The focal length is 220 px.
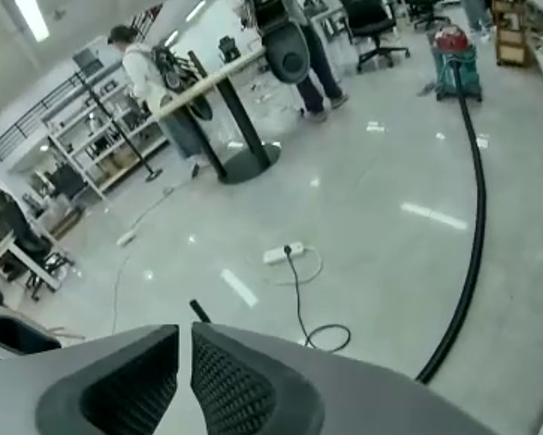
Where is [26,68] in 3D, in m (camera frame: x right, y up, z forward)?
(-3.841, 2.685, 1.862)

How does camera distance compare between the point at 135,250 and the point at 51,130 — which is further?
the point at 51,130

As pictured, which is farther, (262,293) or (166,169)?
(166,169)

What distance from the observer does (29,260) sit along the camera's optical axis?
1328 mm

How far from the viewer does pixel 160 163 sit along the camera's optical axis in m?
3.19

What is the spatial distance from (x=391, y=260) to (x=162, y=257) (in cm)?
129.9

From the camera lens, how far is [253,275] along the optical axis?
105.4cm

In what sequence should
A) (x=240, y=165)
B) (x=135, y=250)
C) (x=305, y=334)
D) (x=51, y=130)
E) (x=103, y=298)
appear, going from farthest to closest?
(x=51, y=130)
(x=240, y=165)
(x=135, y=250)
(x=103, y=298)
(x=305, y=334)

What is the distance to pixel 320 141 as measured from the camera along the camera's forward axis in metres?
1.74

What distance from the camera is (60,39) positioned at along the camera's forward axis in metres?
2.12

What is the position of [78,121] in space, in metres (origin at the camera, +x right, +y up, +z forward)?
(-3.245, 1.766, 2.806)

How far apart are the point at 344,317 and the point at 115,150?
14.435ft

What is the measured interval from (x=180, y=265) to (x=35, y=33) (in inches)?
133.32

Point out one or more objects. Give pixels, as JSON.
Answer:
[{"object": "hose", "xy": [477, 238]}]

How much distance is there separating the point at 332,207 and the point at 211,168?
1406mm

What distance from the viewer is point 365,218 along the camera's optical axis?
42.37 inches

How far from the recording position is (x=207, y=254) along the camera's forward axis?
127.0 cm

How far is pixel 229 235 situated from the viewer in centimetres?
133.1
